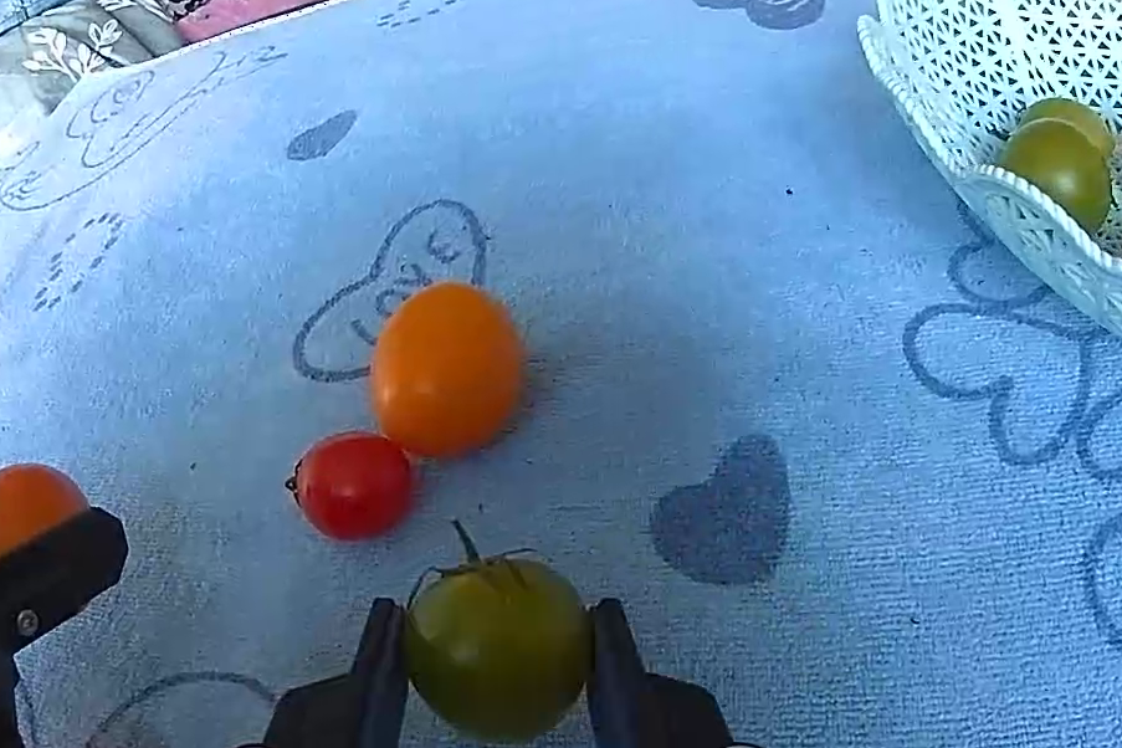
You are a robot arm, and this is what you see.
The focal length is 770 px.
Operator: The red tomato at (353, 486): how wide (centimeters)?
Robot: Around 2.8 cm.
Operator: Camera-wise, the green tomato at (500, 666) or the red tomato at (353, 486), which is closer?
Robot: The green tomato.
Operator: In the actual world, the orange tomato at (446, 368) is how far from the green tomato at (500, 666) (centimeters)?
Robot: Around 8.4 cm.
